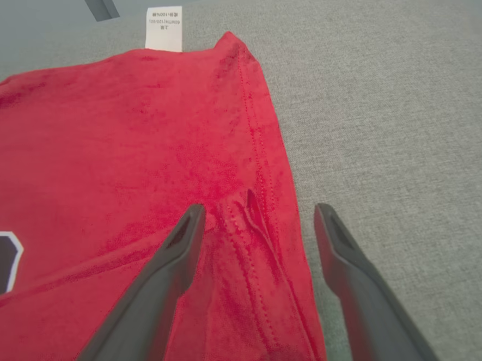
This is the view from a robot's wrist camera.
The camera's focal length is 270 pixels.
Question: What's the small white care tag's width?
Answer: To fit around the small white care tag, the fingers should spread 0.025 m.

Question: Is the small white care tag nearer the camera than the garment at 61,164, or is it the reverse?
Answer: Of the small white care tag and the garment at 61,164, the camera is closer to the garment.

